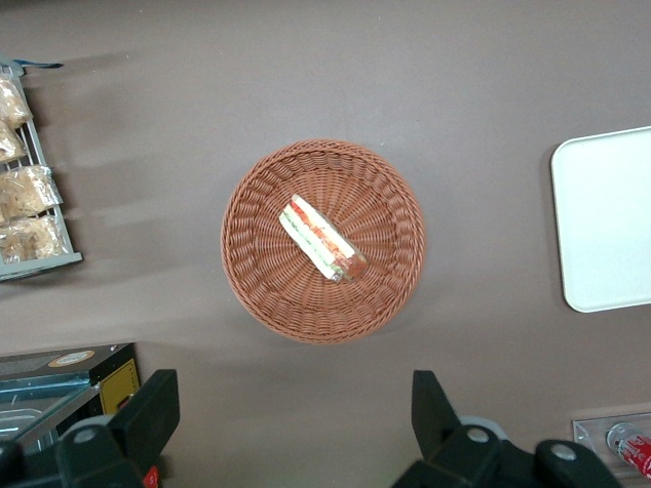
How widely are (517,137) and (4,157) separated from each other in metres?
0.755

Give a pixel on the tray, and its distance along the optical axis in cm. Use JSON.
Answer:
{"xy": [609, 217], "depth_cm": 59.6}

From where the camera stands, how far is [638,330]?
61.3cm

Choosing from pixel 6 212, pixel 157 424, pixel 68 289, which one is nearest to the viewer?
pixel 157 424

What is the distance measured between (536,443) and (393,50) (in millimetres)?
662

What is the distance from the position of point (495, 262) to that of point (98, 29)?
2.318ft

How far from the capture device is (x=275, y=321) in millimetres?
591

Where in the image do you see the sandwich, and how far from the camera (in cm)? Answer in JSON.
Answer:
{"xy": [322, 240], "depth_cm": 51.9}

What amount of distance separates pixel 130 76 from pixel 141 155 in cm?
12.0

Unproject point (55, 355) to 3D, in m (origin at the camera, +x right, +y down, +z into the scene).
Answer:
(-0.436, 0.180, 0.641)

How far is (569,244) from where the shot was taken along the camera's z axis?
603 mm

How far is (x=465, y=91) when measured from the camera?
1.939ft

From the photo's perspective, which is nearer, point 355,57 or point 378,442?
point 355,57

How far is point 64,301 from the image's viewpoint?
65.7 centimetres

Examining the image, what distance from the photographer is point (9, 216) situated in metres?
0.592

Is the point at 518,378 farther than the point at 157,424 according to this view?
Yes

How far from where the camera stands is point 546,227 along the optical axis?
23.82 inches

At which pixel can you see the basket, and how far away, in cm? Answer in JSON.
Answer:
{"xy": [254, 266], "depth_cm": 61.5}

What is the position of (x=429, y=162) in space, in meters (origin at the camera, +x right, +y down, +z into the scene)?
(0.158, -0.124, 0.604)

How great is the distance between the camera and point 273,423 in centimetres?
66.1
